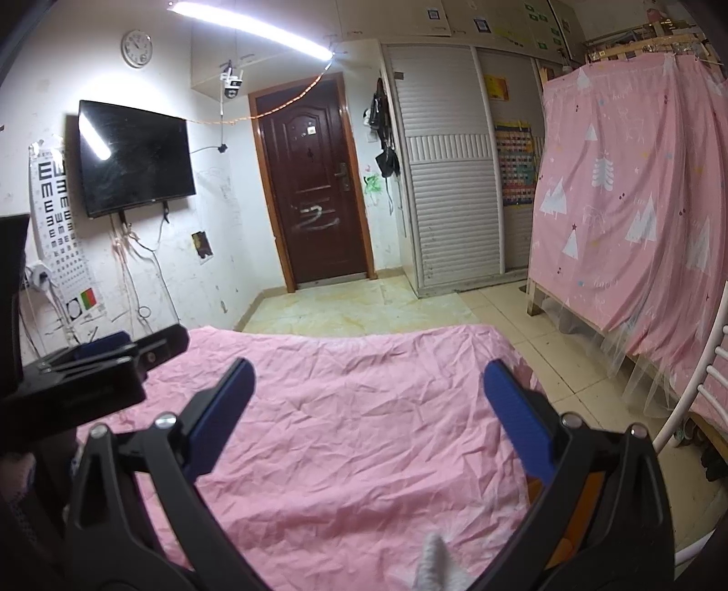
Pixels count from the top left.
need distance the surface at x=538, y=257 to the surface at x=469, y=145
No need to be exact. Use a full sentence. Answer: The real-world distance between the surface at x=538, y=257 and the surface at x=469, y=145 is approximately 1.0 meters.
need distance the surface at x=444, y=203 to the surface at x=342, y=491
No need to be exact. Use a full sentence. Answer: The real-world distance between the surface at x=444, y=203 and the surface at x=342, y=491 is approximately 2.0 meters.
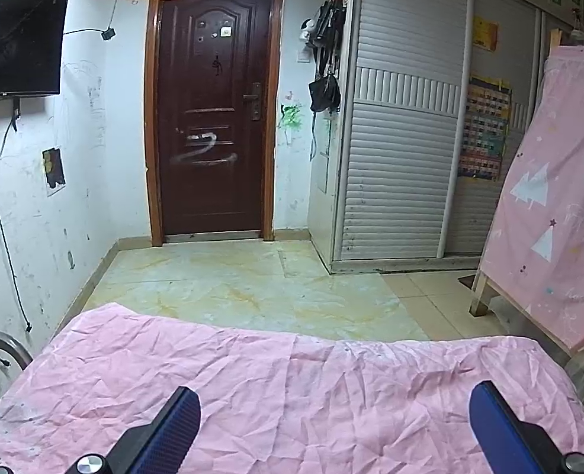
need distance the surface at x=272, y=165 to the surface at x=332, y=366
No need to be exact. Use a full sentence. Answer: The real-world distance between the surface at x=272, y=165 and the surface at x=332, y=366 is approximately 2.3 meters.
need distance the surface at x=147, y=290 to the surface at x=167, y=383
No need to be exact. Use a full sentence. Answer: The real-world distance between the surface at x=147, y=290 and the surface at x=167, y=383 is approximately 1.8 meters.
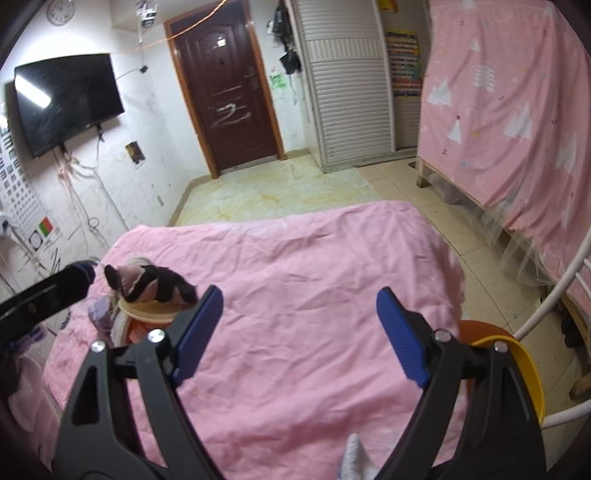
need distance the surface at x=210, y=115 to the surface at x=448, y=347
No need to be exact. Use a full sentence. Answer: The real-world distance between the surface at x=210, y=115 and the surface at x=448, y=347 is approximately 2.7 meters.
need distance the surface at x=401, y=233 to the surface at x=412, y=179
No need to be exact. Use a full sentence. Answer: The real-world distance between the surface at x=401, y=233 and the surface at x=412, y=179 is approximately 1.8 meters.
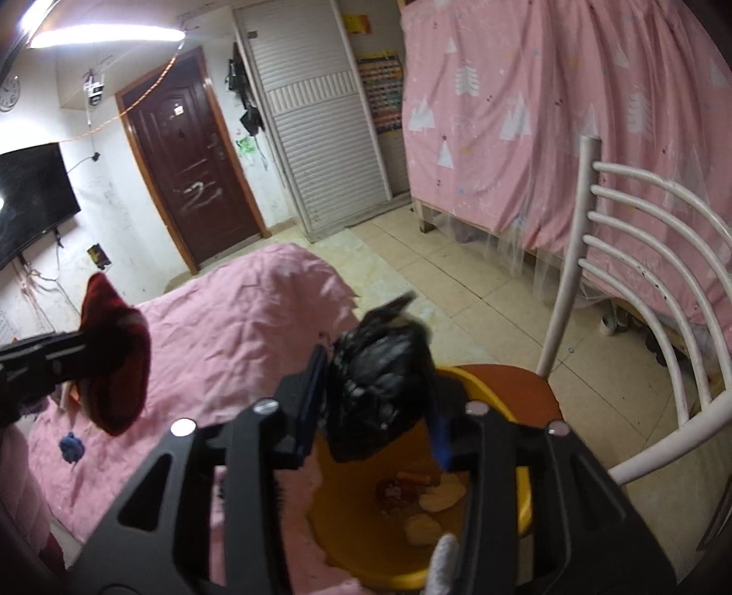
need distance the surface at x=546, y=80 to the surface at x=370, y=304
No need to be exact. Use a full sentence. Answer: The real-world distance between the surface at x=546, y=80 and the surface at x=370, y=304 is approximately 1.3 meters.
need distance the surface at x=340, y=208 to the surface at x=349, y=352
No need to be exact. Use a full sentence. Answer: The real-world distance between the surface at x=340, y=208 and the surface at x=349, y=352 is approximately 2.2 meters.
